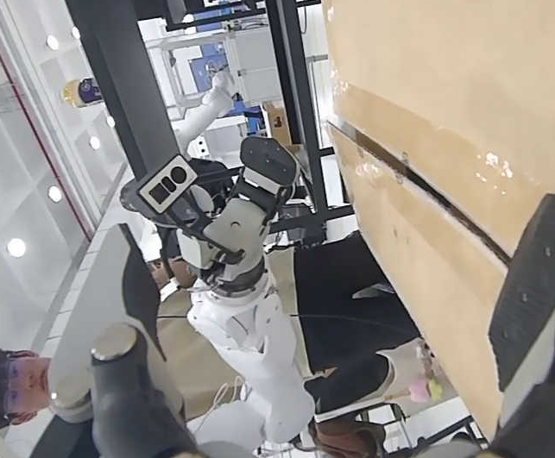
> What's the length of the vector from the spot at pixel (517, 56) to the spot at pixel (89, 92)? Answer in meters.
Just about 0.978 m.
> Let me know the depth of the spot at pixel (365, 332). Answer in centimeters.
That's 95.3 cm.
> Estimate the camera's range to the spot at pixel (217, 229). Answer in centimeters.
Looks like 39.8 cm.
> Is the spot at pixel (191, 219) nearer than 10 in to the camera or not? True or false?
false
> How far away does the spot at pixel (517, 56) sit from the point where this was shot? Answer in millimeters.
Depth: 92 mm.
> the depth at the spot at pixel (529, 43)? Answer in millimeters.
It's 86 mm away.
